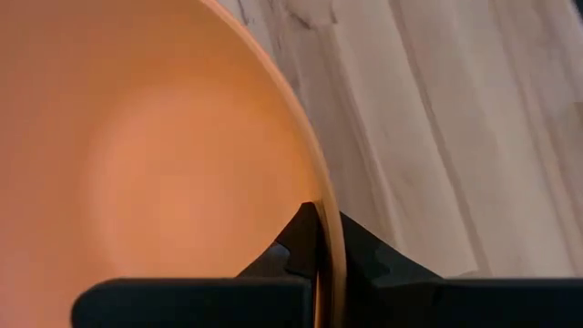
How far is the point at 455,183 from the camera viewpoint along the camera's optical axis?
0.21 m

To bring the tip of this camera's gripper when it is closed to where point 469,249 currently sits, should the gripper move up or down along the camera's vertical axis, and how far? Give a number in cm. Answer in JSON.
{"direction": "down", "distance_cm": 3.9}

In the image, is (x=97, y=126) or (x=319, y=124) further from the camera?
(x=319, y=124)

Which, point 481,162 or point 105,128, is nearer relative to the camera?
point 105,128

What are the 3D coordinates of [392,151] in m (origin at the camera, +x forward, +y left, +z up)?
(0.220, -0.073, 0.012)

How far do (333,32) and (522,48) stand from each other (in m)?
0.15

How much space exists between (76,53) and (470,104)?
0.820 feet

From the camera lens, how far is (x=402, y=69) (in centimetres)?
23.1

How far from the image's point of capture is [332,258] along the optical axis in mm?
78

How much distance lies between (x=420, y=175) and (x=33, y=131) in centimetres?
23.1

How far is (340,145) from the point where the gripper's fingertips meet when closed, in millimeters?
121

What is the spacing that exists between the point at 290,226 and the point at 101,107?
0.391ft

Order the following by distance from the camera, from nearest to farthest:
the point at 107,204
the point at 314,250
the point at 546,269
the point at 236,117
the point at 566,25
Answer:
the point at 314,250, the point at 236,117, the point at 107,204, the point at 546,269, the point at 566,25

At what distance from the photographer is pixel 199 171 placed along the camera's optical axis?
143 mm

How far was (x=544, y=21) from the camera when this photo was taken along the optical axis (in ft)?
0.77

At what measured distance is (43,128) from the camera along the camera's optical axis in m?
0.14

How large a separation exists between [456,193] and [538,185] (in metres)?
0.06

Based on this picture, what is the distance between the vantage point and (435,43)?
23.4 cm

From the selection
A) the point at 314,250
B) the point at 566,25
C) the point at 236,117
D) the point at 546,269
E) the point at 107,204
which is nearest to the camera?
the point at 314,250

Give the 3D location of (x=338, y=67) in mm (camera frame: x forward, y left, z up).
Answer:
(233, -35, 78)

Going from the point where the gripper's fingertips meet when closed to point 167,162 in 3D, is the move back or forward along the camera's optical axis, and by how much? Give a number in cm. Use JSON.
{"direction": "forward", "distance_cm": 3.8}

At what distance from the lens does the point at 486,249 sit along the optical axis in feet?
0.68

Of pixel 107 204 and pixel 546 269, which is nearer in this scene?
pixel 107 204

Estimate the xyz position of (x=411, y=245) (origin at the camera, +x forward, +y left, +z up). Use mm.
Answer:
(208, -83, -55)

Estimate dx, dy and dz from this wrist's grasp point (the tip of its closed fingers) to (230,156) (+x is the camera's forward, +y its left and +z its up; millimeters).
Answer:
(27, 39, 24)

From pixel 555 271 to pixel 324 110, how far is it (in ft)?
0.64

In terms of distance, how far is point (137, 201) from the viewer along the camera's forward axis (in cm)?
15.1
